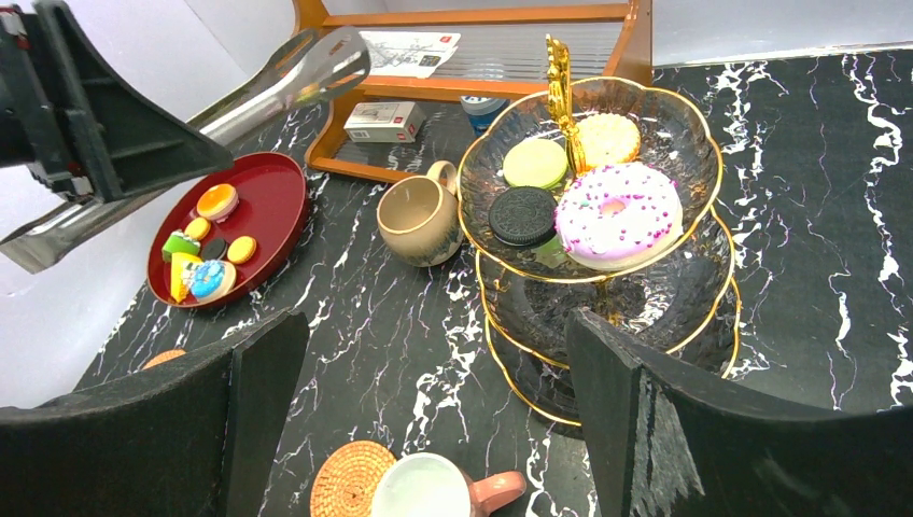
For a robot that picked up the pink donut, which way would it carry it to reach the tan mug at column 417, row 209, left or right in the frame? -> Left.
Taking the tan mug as the reference, is the dark round pastry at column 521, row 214 closer or farther from the camera's point of view? -> Closer.
With respect to the camera, is the pink donut moved farther or closer when it's brought to the tan mug? -> Farther.
To come in line with the gripper, should the dark round pastry be moved right or left in this photo? -> Left.
